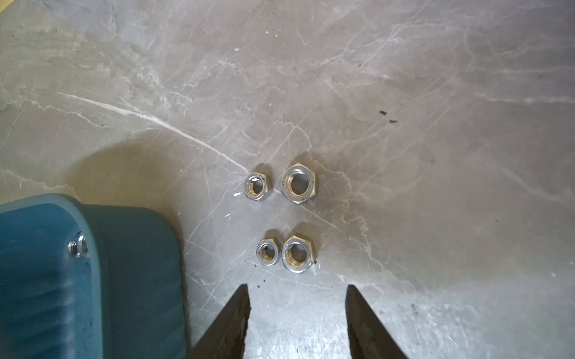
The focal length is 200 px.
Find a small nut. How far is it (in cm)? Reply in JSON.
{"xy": [256, 185], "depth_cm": 15.8}
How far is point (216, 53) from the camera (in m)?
0.182
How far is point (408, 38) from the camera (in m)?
0.138
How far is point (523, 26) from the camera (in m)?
0.121
